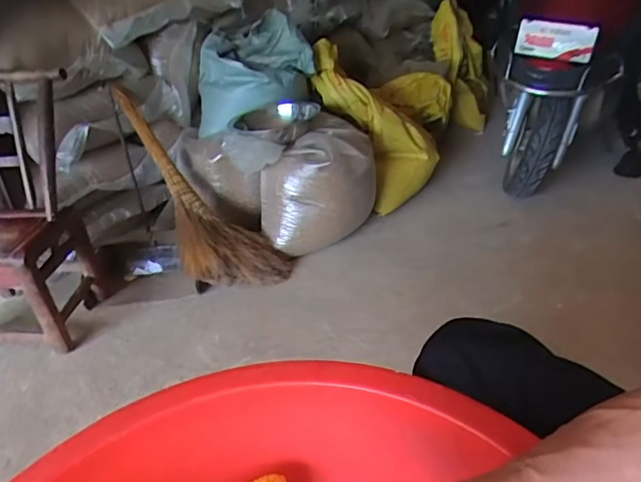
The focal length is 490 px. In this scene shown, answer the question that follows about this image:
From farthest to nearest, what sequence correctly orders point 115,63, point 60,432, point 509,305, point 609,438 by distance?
point 115,63 > point 509,305 > point 60,432 > point 609,438

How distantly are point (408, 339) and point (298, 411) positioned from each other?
80.8cm

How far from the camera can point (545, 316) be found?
1330 mm

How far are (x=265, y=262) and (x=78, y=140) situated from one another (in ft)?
2.189

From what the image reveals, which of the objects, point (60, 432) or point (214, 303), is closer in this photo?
point (60, 432)

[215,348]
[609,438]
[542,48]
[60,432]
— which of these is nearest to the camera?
[609,438]

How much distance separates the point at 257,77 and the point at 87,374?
97.8 centimetres

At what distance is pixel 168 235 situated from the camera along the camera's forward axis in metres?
1.583

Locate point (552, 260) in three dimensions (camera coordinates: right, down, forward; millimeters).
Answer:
(734, 62, 1555)

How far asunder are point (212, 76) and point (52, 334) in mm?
915

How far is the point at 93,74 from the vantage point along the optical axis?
1.460 m

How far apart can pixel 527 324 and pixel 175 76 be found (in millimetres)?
1307

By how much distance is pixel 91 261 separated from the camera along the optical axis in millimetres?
1357

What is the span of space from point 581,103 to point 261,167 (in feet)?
3.996

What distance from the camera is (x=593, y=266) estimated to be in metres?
1.534

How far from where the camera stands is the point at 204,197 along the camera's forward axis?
1.534m

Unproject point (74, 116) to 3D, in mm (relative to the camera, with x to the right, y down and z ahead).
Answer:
(-732, -370, 1464)

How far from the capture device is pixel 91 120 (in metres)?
1.504

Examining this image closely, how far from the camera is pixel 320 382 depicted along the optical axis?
457 millimetres

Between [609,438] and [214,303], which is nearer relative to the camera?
[609,438]

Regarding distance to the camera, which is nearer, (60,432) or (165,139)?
(60,432)

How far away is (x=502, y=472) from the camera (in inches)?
11.73

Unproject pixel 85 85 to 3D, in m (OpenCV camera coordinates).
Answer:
(-0.707, -0.469, 1.480)
